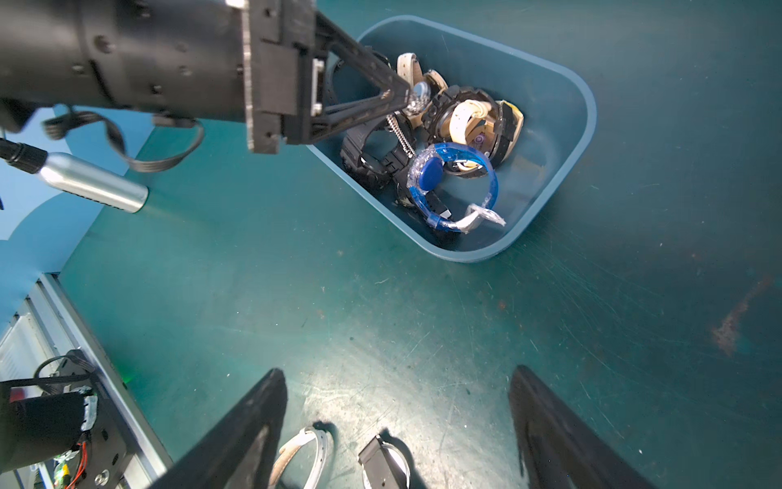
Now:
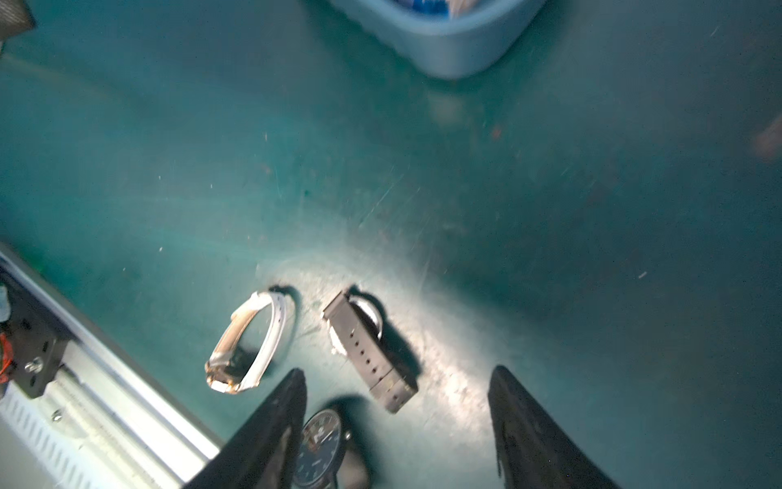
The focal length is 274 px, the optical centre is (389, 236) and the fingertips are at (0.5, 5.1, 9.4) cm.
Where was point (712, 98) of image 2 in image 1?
[671, 296]
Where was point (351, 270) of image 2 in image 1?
[385, 414]
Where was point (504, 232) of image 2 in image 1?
[514, 393]
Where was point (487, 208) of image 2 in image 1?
[498, 369]
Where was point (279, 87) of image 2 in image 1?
[335, 251]
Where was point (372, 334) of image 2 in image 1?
[401, 485]
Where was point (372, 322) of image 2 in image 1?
[402, 472]
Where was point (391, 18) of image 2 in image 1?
[418, 241]
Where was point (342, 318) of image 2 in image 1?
[376, 466]
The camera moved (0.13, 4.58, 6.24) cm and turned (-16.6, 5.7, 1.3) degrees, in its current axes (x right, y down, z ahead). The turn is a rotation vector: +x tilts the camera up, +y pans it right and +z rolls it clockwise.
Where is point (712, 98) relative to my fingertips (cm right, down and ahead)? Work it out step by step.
Match in image 1: (671, 296)
Lens distortion: small, but non-square pixels can throw off triangulation
Depth ≈ 15.0 cm
Right of the camera ≈ 17.8 cm
Down from the camera ≈ -7.0 cm
From the fingertips = (right, down, depth) - fingertips = (17.8, -7.0, 15.0) - (0.5, 5.1, 9.4) = (17.3, -12.1, 5.6) cm
Between the fingers? no
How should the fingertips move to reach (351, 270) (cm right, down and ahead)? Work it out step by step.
Match in image 1: (385, 414)
Lens distortion: small, but non-square pixels can throw off triangulation
Depth ≈ 19.9 cm
Right of the camera ≈ -2.7 cm
Down from the camera ≈ 2.3 cm
From the fingertips = (right, down, depth) - fingertips = (-2.7, 2.3, 19.9) - (0.5, 5.1, 9.4) = (-3.2, -2.8, 10.5) cm
Between the fingers? no
